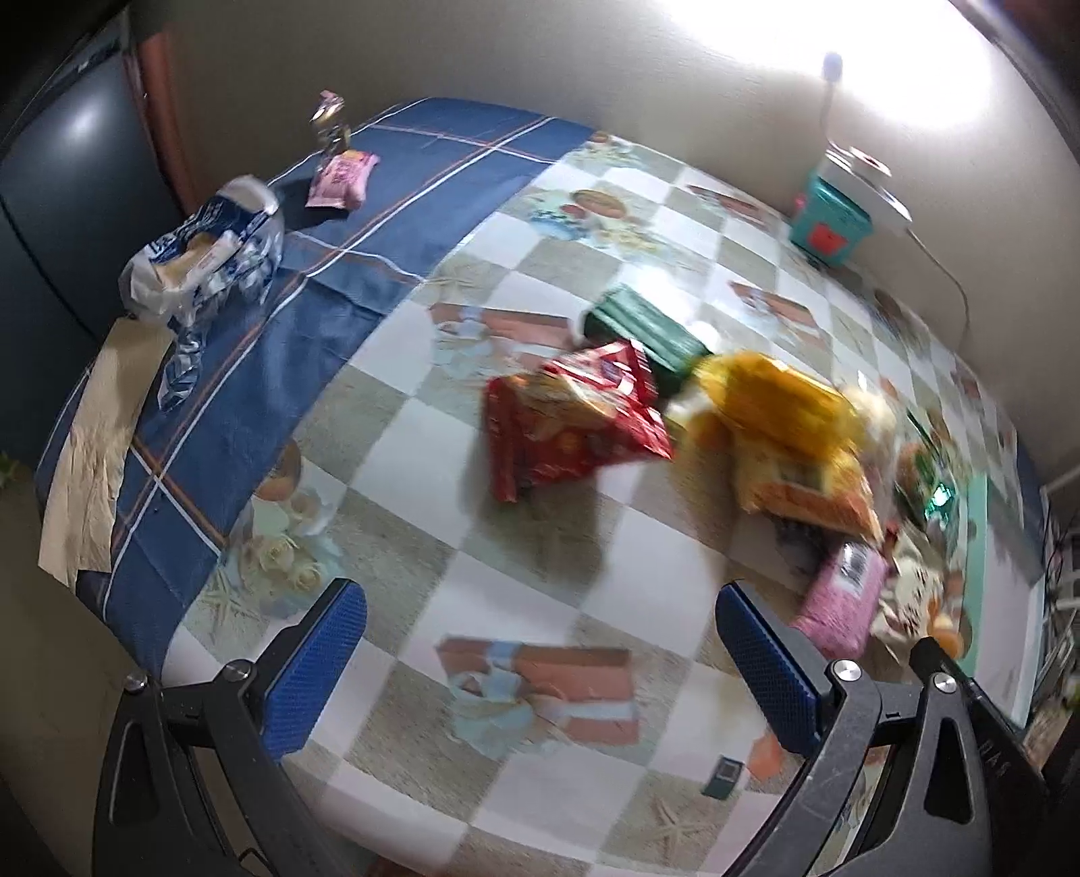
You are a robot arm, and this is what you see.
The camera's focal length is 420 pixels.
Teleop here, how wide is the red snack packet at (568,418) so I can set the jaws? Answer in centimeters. 6.1 centimeters
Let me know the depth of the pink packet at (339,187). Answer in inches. 10.6 inches
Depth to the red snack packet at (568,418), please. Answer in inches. 7.7 inches
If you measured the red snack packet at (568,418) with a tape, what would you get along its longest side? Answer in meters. 0.089 meters
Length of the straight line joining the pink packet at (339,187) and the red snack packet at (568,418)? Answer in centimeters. 29.5 centimeters
